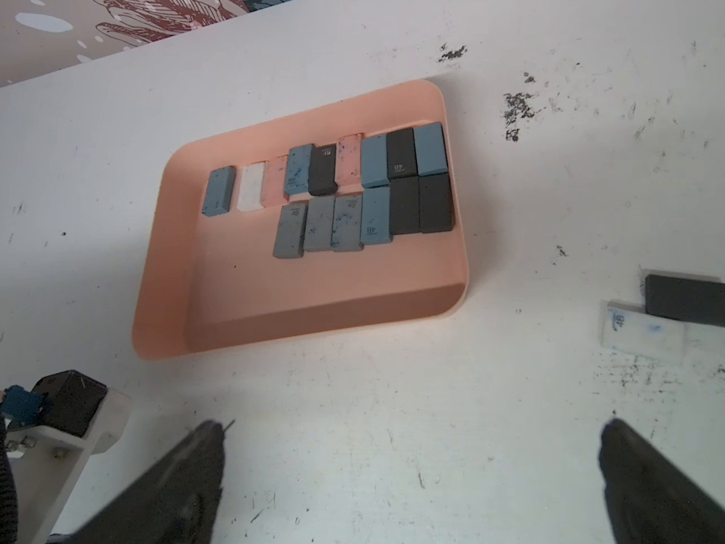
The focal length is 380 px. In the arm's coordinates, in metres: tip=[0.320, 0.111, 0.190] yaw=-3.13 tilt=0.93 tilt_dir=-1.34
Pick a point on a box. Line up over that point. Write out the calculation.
Box: pixel (320, 288)
Where the gripper would land: (488, 427)
Gap right in the image ≈ -0.131 m
Gap up in the image ≈ 0.095 m
Image right, in the arm's axes = (cos(yaw), sin(yaw)) = (cos(-3.13), sin(-3.13)) = (-1.000, -0.012)
Image up, in the arm's axes = (-sin(yaw), cos(yaw)) = (0.012, -1.000)
Move = gap right * image right + gap up * image up = -0.131 * (-1.000, -0.012) + 0.095 * (0.012, -1.000) = (0.132, -0.093) m
Goal = tip + move = (0.320, 0.111) + (0.132, -0.093) = (0.452, 0.018) m
Distance to move = sqrt(0.132^2 + (-0.093)^2) = 0.161 m
Lined up to begin with (within 0.02 m)? 0.161 >= 0.02, so no
